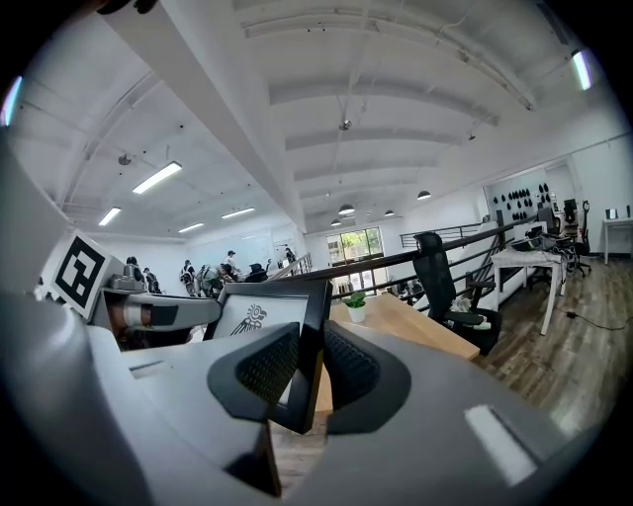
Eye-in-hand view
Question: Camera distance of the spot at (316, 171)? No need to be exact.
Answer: 175 in.

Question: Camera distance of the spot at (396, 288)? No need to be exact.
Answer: 316 in.

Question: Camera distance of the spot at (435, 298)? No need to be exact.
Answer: 36 in.

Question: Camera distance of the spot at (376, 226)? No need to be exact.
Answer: 281 in.

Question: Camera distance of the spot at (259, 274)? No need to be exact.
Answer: 53 in.

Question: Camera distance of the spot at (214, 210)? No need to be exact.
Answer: 203 in.

